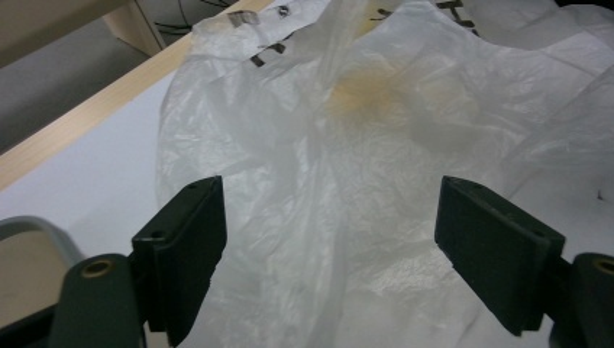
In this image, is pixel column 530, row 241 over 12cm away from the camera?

No

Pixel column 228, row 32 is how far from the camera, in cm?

36.6cm.

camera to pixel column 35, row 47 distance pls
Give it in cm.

Looks like 124.2cm.

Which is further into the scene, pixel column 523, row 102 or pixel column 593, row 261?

Pixel column 523, row 102.

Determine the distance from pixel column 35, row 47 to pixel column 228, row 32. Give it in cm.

Best guess: 136.3cm.

